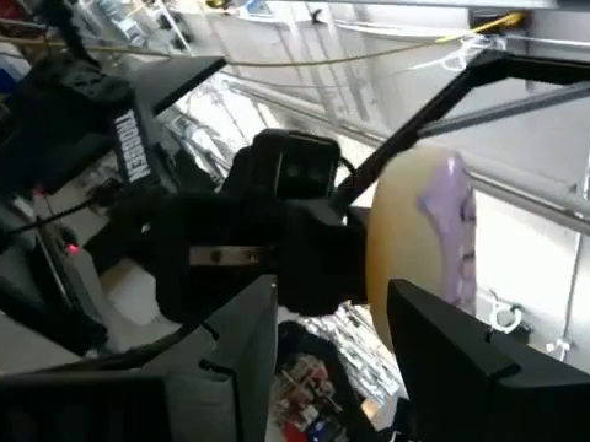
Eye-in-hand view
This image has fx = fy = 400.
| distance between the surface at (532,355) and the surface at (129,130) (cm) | 40 |
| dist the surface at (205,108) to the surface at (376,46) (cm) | 228 |
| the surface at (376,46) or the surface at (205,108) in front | surface at (376,46) |
